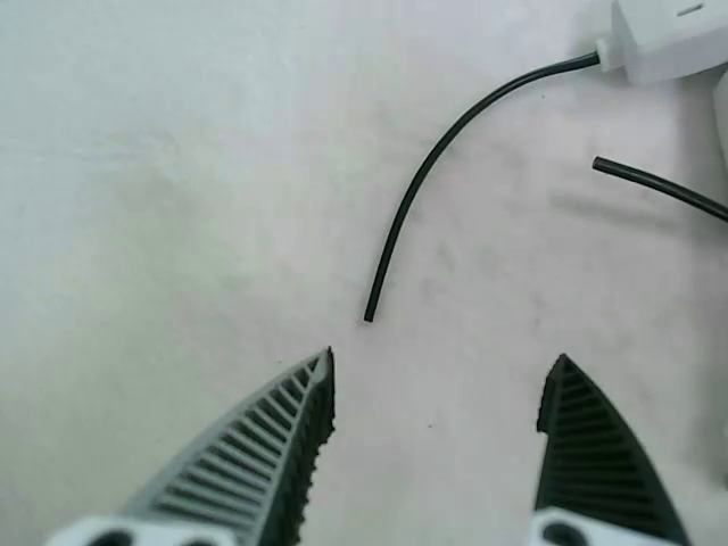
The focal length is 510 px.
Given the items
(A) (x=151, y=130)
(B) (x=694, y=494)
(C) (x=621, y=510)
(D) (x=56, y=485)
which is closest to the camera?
(C) (x=621, y=510)

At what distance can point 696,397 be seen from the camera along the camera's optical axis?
0.15 metres

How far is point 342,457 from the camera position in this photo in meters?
0.17

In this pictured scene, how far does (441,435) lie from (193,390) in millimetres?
89

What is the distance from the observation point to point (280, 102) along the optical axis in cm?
20.3

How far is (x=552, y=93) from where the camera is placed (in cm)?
18.3

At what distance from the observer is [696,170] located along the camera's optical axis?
168 mm

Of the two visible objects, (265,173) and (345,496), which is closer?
(345,496)

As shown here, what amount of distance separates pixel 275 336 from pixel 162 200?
0.07 meters

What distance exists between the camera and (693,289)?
0.529 ft

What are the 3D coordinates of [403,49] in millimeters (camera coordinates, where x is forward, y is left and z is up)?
(198, -15, 87)

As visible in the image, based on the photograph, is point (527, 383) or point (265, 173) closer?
point (527, 383)

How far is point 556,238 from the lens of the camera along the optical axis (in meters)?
0.17

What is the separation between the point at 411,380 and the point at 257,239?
0.253 feet

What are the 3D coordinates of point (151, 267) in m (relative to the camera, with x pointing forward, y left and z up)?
(0.199, 0.082, 0.003)

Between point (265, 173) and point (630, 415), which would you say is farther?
point (265, 173)

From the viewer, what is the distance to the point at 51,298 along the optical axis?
20.4cm

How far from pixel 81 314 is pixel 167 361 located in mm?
42

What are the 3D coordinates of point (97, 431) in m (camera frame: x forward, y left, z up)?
(0.190, 0.098, -0.058)

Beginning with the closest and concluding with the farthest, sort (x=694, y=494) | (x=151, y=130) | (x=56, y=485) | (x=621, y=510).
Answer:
1. (x=621, y=510)
2. (x=694, y=494)
3. (x=56, y=485)
4. (x=151, y=130)

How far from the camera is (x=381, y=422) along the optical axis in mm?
171

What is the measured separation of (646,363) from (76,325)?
0.20m

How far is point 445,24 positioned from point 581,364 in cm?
13.4
